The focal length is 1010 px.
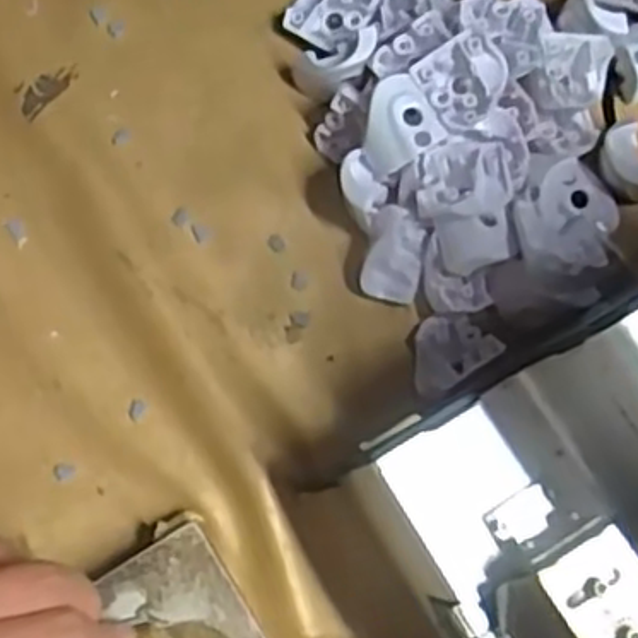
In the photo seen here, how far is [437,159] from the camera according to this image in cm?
39.2

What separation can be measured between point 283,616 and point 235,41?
0.229 meters

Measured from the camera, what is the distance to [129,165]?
1.308 ft

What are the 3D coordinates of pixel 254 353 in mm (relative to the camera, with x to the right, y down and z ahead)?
(-25, 13, 390)

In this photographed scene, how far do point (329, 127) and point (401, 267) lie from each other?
6.3 centimetres

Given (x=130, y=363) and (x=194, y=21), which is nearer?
(x=130, y=363)

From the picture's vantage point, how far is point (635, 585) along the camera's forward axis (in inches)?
11.37

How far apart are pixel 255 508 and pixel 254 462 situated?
0.65 inches

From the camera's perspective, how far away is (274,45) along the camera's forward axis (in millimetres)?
422

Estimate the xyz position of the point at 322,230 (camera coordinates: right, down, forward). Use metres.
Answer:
(0.001, -0.036, 0.407)

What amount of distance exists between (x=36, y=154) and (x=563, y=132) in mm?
212

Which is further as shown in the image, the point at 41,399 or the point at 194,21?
the point at 194,21

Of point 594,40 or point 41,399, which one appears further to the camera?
point 594,40

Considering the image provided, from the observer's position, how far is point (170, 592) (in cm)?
34.5

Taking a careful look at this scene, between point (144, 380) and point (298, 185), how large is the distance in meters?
0.102

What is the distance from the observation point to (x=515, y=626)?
0.300 meters

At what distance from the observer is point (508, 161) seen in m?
0.397

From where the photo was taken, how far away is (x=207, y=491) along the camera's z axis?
37.3cm

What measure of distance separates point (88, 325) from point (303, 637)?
0.447ft

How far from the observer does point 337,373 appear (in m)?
0.398

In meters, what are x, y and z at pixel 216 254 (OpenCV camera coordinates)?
(-0.041, -0.026, 0.399)
